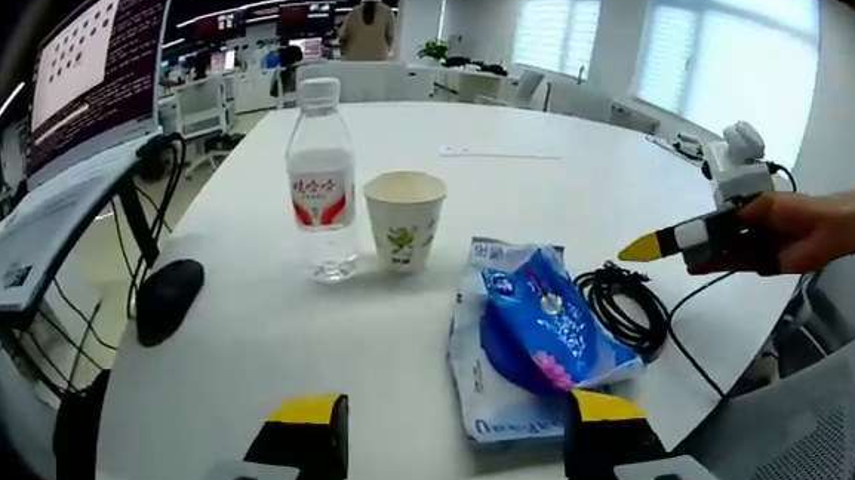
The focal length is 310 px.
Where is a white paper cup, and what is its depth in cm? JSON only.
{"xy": [415, 191], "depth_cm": 28.4}
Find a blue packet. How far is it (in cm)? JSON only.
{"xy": [534, 300], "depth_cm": 24.4}
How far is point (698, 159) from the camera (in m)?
1.24
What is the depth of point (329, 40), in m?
2.50
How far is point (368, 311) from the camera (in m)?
0.25
